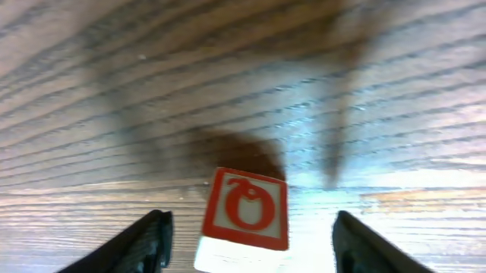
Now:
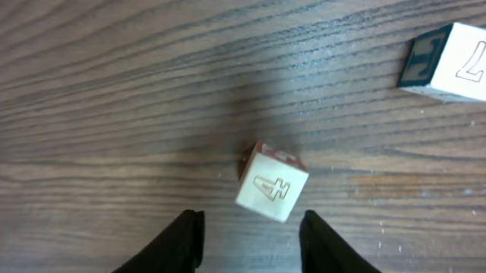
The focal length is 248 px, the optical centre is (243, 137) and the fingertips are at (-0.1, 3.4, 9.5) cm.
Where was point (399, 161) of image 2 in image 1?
[452, 175]
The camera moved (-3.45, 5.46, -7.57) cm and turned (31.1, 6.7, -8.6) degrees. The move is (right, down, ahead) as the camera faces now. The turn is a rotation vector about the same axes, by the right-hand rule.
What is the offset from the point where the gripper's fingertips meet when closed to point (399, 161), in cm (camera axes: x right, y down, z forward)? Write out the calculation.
Match in image 1: (452, 175)
Lens distortion: small
Without the rotation = (452, 175) rotated by (-31.1, -6.7, 8.6) degrees = (440, 370)
Parallax in y = 370 − 161 = 209 px
Pixels from centre = 370 − 137 = 233 px
Depth = (focal length × move down − pixels from centre × move ahead) / parallax = (248 × 5.46 − 233 × (-7.57)) / 209 = (1354.08 − (-1763.81)) / 209 = 3117.89 / 209 = 14.9 cm
Right of the camera = (x − centre x) × depth / focal length = (399 − 243) × 14.9 / 248 = 9.4 cm
Down from the camera = (y − centre y) × depth / focal length = (161 − 137) × 14.9 / 248 = 1.4 cm
Offset = (right, down, depth) − fingertips = (9.4, 1.4, 14.9) − (-0.1, 3.4, 9.5) = (9.5, -2.0, 5.4) cm
Between the fingers? no
